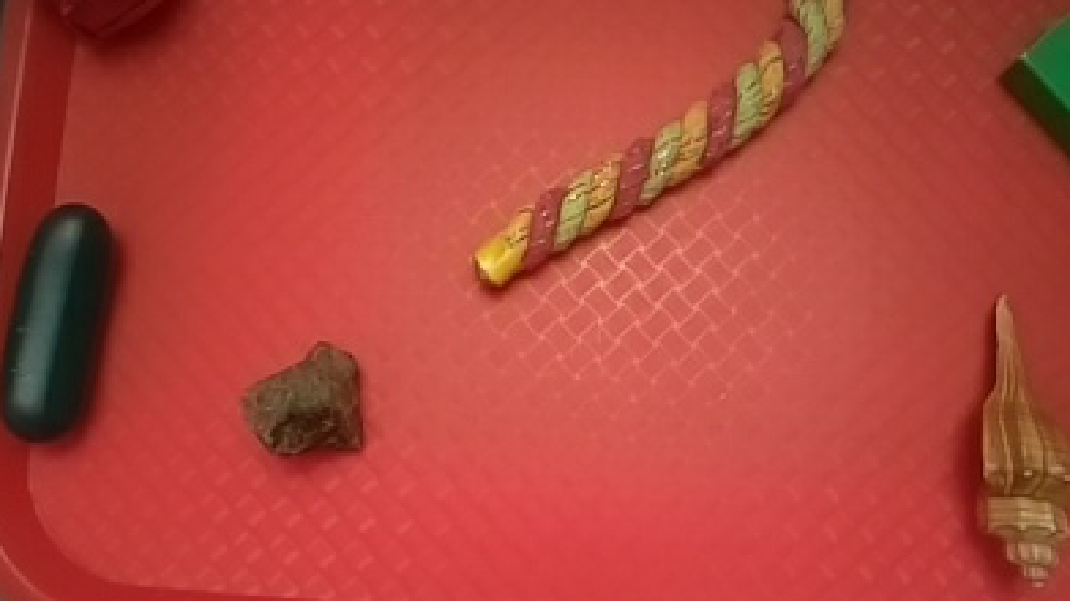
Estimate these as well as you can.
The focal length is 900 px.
Q: Turn the photo upside down with a half-turn. Is the shell then to the left or right of the dark capsule @ x=58, y=320?
A: left
Q: With zero at the image's left edge, would a horizontal ruler reading at the dark capsule @ x=58, y=320 exceed one at the brown rock?
A: no
Q: False or true: from the camera, it is false that the brown rock is left of the shell?
A: false
Q: If someone viewed this photo upside down, would the shell look higher than the dark capsule @ x=58, y=320 to them?
A: yes
